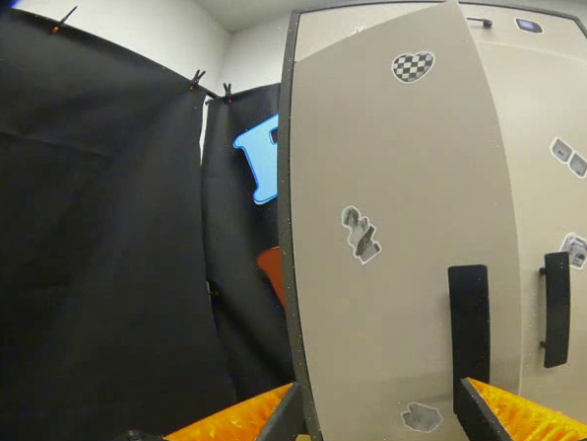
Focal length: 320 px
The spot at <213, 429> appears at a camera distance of 3.7 in.
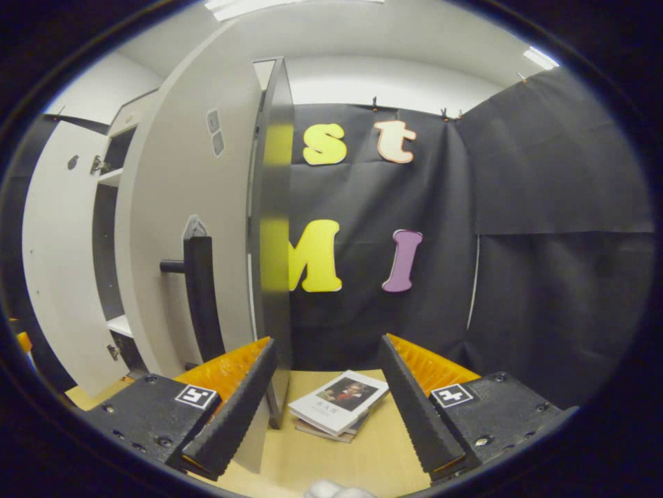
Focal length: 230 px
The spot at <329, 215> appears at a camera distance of 33.7 in.
